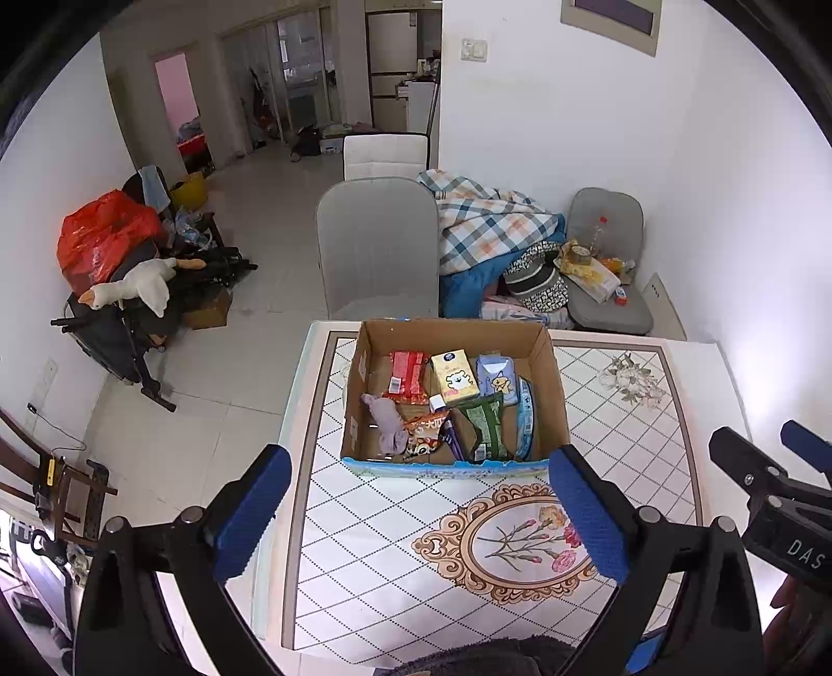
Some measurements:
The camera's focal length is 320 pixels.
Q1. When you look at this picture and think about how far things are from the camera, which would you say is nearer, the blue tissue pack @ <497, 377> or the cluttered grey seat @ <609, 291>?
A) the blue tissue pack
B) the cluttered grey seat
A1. A)

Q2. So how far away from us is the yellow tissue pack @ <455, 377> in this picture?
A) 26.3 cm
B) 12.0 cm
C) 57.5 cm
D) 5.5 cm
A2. C)

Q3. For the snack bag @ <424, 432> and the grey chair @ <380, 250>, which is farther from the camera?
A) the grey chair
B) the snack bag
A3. A)

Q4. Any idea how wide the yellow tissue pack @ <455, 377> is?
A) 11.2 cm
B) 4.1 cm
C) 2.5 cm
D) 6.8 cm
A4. D)

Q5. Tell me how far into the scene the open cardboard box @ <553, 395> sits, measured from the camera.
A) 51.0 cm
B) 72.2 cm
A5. A)

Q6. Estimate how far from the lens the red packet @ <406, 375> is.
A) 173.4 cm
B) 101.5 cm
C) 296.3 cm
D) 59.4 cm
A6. D)

